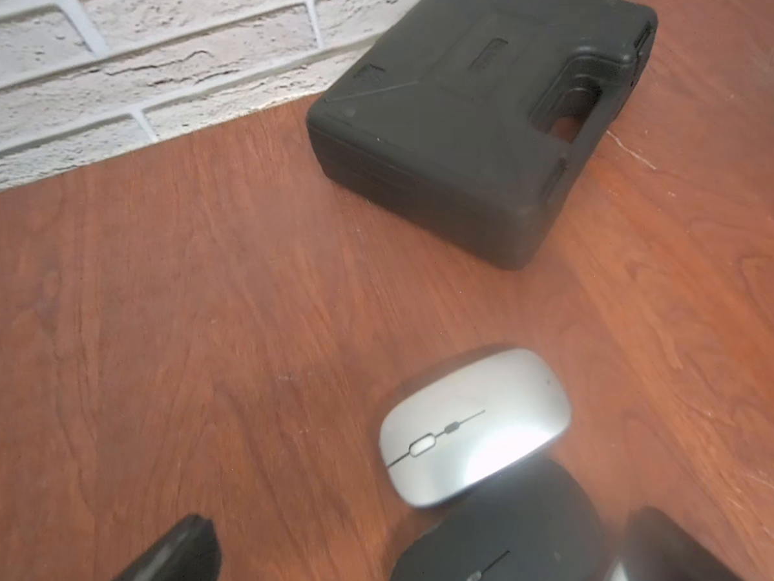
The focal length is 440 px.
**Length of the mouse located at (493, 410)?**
108 millimeters end to end.

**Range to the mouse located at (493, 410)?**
241 millimeters from the camera.

